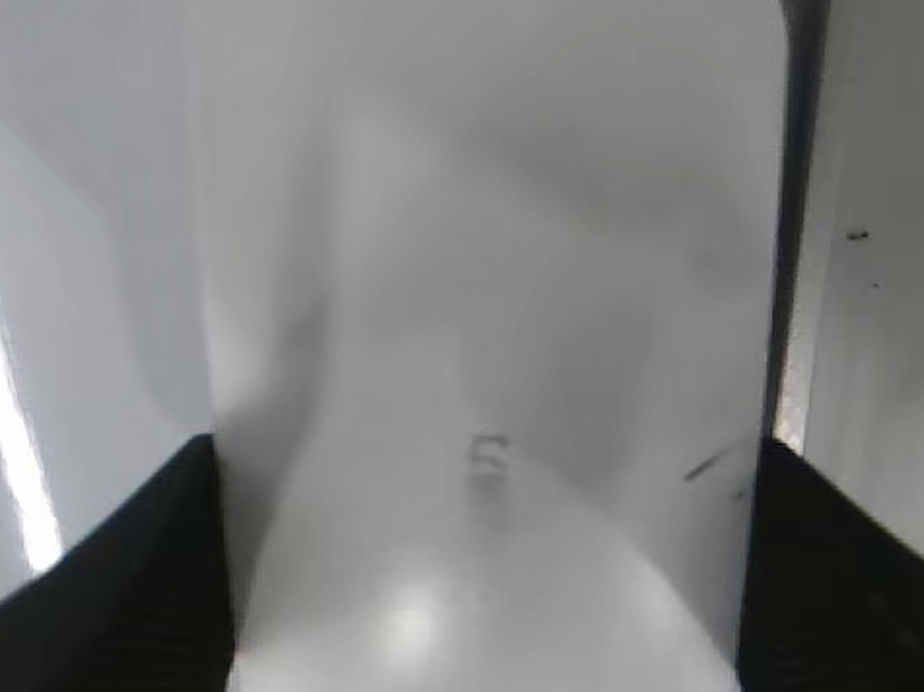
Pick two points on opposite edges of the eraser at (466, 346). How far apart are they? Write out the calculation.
Actual size ≈ 6.0 cm
Opposite edges: (209, 346), (767, 346)
Apparent size = 767 - 209 = 558 px
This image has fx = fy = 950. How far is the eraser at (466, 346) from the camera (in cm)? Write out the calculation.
Depth = focal length × actual size / apparent size = 950 × 6.0 / 558 = 10.2 cm
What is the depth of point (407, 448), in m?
0.103
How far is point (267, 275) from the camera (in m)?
0.099
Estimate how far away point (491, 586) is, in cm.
10.7
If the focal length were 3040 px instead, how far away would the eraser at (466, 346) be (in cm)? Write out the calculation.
Depth = focal length × actual size / apparent size = 3040 × 6.0 / 558 = 32.7 cm
